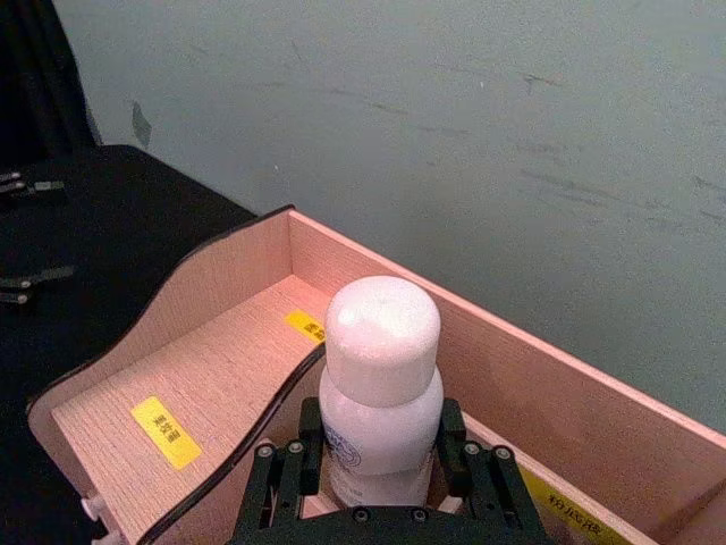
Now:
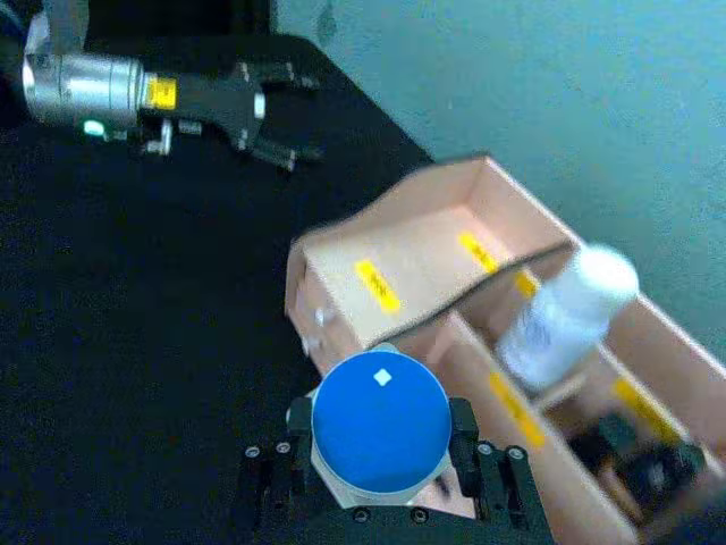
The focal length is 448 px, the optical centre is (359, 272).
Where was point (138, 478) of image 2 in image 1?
out of view
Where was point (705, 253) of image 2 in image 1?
[580, 240]
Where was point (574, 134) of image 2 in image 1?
[397, 153]
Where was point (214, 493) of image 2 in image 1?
out of view
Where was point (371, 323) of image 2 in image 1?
[152, 499]
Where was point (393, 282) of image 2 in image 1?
[191, 416]
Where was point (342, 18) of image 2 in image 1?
[152, 117]
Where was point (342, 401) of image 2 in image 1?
out of view
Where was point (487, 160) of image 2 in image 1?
[291, 213]
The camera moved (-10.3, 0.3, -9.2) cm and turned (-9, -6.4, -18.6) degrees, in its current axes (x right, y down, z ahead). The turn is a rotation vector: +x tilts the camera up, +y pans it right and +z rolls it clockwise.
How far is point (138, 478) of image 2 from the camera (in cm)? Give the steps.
Same point in image 1: out of view, so can't triangulate
Depth by eye ≈ 30.1 cm
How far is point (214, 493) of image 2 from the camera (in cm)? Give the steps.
Same point in image 1: out of view, so can't triangulate
Depth by eye ≈ 30.3 cm
